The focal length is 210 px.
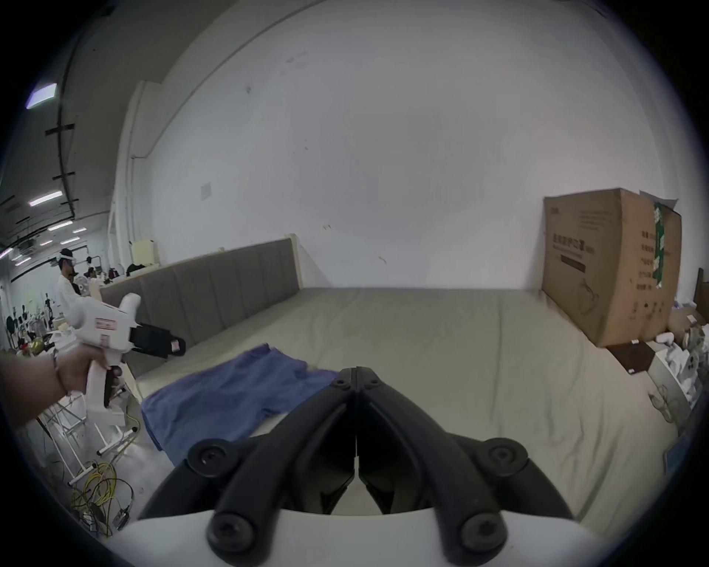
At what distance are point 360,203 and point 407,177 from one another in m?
0.30

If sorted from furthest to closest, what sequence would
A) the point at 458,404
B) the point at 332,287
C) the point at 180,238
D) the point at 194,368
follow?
the point at 180,238
the point at 332,287
the point at 194,368
the point at 458,404

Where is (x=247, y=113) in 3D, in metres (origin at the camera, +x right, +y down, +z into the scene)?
(-0.892, -1.429, 1.218)

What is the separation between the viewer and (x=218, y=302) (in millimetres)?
828

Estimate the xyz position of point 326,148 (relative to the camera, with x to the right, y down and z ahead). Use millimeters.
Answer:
(-171, -828, 1107)

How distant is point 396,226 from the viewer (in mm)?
1101

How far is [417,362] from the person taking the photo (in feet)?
1.71

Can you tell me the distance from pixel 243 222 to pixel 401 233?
1265 mm

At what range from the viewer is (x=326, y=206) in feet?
4.01

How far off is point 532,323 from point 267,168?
1770mm

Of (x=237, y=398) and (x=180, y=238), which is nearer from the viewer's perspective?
(x=237, y=398)

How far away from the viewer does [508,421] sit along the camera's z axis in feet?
0.91

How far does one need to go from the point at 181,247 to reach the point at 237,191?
4.759ft

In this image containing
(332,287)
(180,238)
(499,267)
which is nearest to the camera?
(499,267)

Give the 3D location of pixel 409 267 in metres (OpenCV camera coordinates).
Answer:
(0.306, -0.089, 1.141)

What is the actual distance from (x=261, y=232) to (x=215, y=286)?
0.78 meters

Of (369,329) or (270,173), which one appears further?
(270,173)

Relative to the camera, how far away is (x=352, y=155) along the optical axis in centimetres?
106.7

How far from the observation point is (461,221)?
0.96 meters

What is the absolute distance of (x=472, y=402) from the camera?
1.160ft

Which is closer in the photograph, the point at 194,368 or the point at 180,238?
the point at 194,368

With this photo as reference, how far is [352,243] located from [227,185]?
1294 millimetres

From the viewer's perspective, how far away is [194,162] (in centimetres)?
161.0
